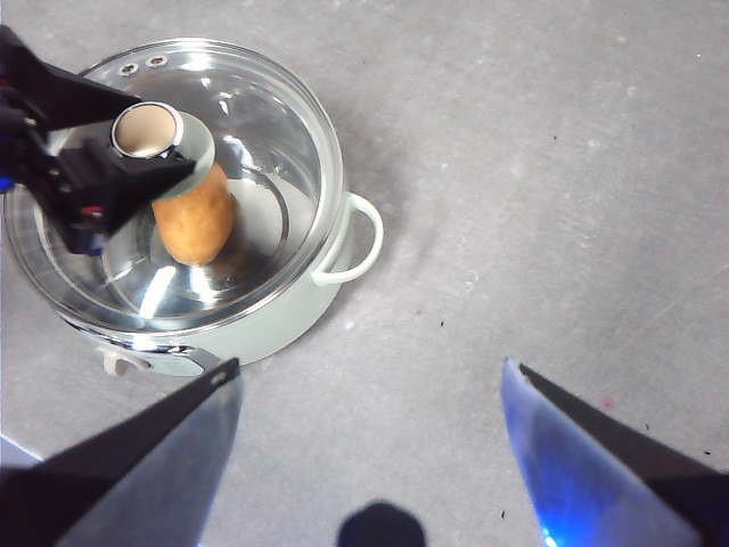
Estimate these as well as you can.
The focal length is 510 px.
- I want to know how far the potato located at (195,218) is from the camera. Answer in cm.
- 39.4 cm.
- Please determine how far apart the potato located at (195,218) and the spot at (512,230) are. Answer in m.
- 0.296 m.
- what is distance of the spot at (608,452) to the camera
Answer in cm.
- 8.5 cm.
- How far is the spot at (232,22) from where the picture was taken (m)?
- 0.594 m.
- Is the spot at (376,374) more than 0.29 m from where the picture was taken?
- Yes.
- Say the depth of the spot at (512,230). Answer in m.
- 0.508 m.
